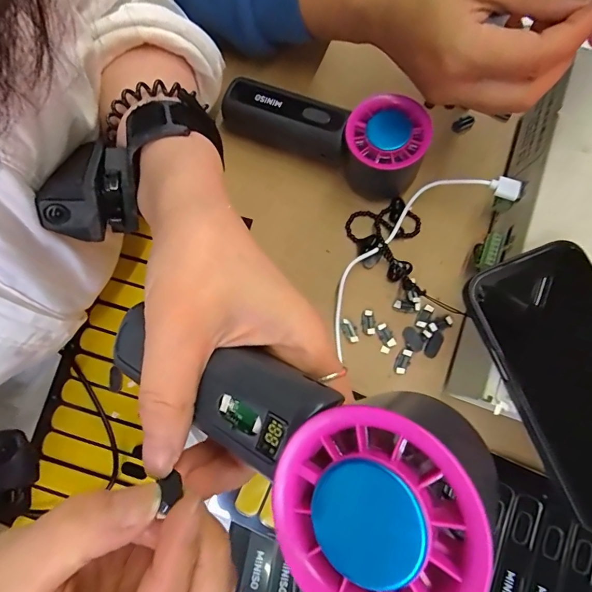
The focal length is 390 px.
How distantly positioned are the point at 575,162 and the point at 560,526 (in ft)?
0.784

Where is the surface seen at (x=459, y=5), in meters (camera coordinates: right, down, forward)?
(0.086, -0.153, 0.206)

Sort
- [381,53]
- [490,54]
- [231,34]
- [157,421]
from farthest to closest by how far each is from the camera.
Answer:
[231,34], [381,53], [490,54], [157,421]

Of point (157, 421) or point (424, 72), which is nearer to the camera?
point (157, 421)

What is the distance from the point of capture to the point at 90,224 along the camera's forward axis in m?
0.199

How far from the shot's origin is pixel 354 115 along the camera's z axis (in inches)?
10.70

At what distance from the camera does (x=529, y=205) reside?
0.264 meters

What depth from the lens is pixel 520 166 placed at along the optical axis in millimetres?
290

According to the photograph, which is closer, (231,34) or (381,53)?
(381,53)

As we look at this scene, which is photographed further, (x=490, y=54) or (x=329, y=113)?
(x=329, y=113)

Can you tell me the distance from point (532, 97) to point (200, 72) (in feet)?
0.668

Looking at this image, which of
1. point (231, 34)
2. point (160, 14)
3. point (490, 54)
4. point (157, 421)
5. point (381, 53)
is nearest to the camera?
point (157, 421)

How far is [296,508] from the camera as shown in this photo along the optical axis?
4.53 inches

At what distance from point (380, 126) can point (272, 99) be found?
0.083 meters

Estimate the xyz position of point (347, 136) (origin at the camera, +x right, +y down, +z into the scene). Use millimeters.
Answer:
(36, -110, 269)

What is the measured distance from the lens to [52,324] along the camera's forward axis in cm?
22.1

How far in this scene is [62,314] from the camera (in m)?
0.225

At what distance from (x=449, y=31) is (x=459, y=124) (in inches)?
5.16

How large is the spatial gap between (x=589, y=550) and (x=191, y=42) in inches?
16.30

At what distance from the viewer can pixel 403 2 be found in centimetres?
21.2

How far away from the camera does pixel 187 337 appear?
0.459ft

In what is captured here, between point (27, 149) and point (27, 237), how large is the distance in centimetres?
4.2

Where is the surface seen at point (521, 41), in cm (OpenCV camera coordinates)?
(12.0, -13.6, 20.8)
